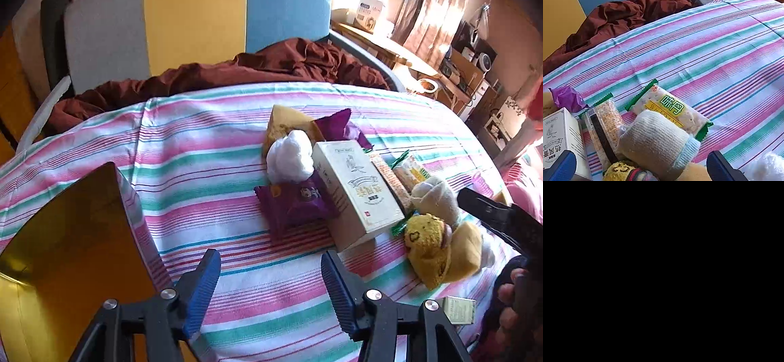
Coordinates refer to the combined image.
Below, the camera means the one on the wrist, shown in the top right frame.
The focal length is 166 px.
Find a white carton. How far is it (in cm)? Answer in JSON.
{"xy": [560, 140], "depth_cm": 18.1}
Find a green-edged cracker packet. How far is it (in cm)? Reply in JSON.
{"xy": [671, 109], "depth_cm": 20.4}
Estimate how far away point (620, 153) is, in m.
0.190
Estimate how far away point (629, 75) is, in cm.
28.8
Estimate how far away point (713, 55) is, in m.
0.264
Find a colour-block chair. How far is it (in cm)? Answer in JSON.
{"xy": [550, 3], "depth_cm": 64.2}
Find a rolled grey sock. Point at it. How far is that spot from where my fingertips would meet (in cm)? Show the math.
Where the fingertips would meet: at (642, 148), depth ≈ 12.9 cm
Rolled grey sock: at (657, 140), depth ≈ 14.7 cm
Ahead = object depth - fingertip depth = 14.7 - 12.9 = 1.8 cm
Right of the fingertips ≈ 1.4 cm
Down from the fingertips ≈ -0.2 cm
Straight-line distance = √(ahead² + right² + down²) = √(1.8² + 1.4² + (-0.2)²) = 2.3 cm
